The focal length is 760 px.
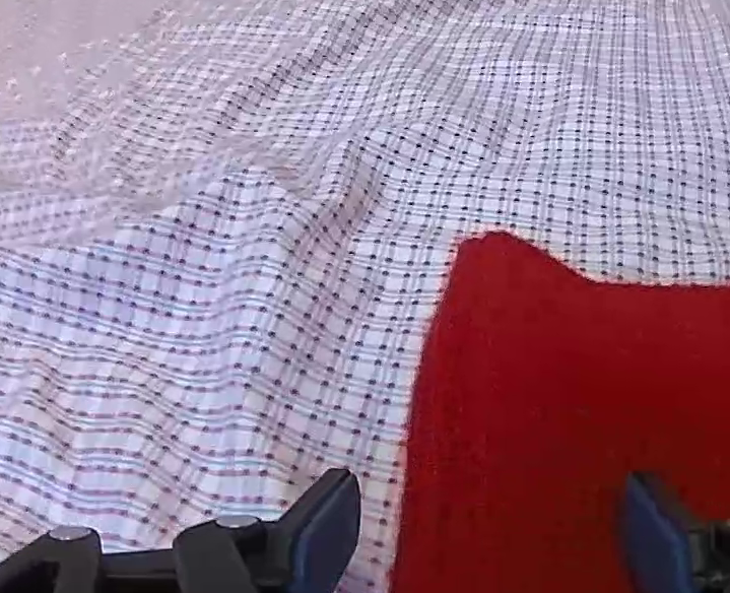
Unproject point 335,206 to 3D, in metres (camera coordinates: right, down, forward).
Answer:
(-0.011, -0.032, 0.267)

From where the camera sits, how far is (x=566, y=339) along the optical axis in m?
0.198

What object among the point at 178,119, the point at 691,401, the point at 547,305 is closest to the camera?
the point at 691,401

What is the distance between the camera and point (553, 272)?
22.7 cm

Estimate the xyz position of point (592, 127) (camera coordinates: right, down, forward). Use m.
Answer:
(0.095, -0.072, 0.304)

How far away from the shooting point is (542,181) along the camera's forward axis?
27.7 cm

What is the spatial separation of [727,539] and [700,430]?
0.079m

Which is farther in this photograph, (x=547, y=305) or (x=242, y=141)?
(x=242, y=141)

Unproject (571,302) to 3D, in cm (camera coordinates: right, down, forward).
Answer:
(5.9, 0.1, 21.1)

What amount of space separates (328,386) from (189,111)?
189 millimetres

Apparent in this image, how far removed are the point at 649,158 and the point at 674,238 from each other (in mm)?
50

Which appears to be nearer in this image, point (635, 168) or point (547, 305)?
point (547, 305)

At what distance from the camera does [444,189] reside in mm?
280

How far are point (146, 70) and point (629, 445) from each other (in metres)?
0.332

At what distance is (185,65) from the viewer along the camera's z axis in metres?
0.390

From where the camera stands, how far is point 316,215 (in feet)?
0.857

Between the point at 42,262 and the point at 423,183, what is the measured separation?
0.145m

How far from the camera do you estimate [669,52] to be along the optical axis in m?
0.356

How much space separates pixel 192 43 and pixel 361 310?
0.251m

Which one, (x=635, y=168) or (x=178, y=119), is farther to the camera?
(x=178, y=119)

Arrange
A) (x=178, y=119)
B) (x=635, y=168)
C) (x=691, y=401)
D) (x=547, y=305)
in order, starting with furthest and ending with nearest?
(x=178, y=119) → (x=635, y=168) → (x=547, y=305) → (x=691, y=401)

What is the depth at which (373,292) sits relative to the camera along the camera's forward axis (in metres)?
0.240

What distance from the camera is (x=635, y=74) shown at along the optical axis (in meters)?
0.340
